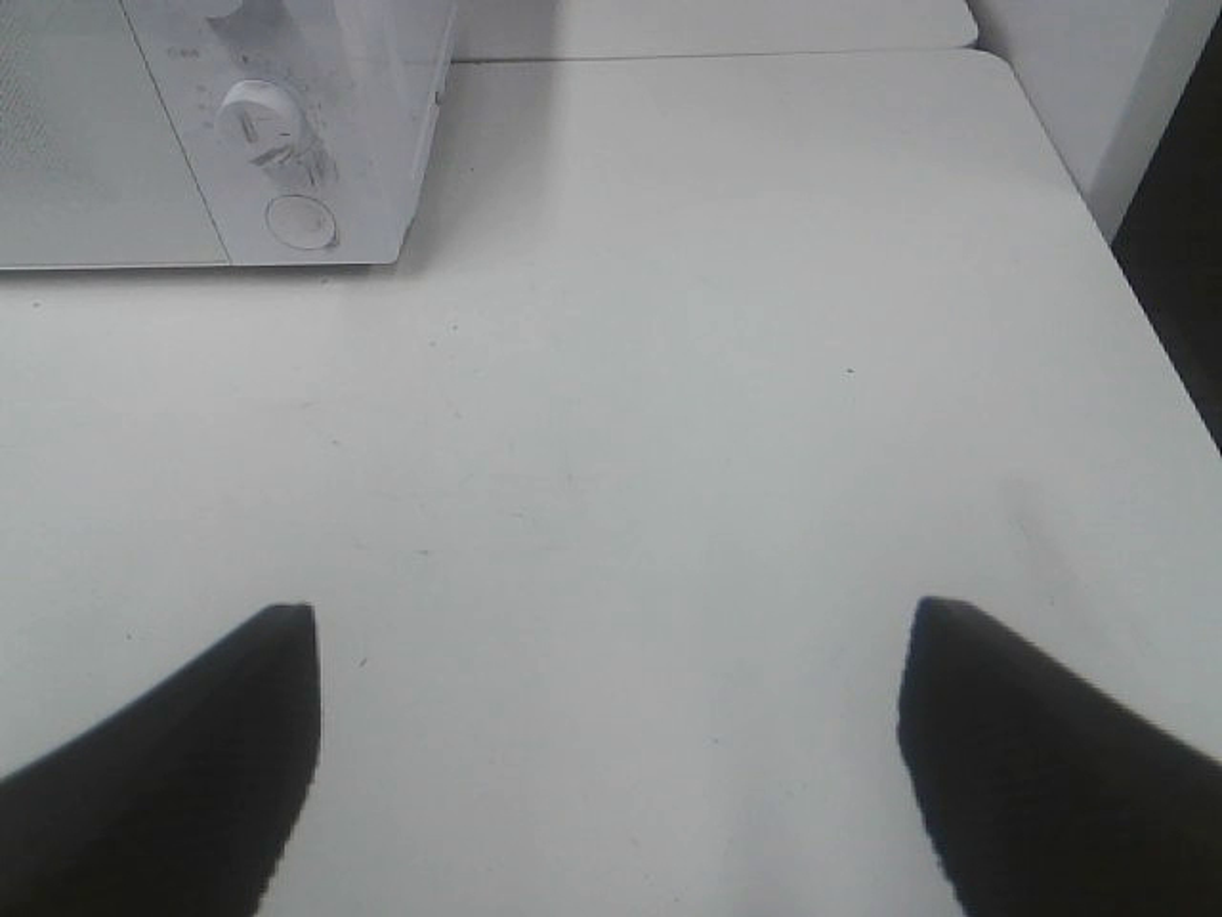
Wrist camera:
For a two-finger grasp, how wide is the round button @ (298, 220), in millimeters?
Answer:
36 mm
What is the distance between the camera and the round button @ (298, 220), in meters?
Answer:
0.50 m
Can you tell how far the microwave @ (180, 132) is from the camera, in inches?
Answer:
18 in
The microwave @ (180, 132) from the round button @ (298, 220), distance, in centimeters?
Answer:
7 cm
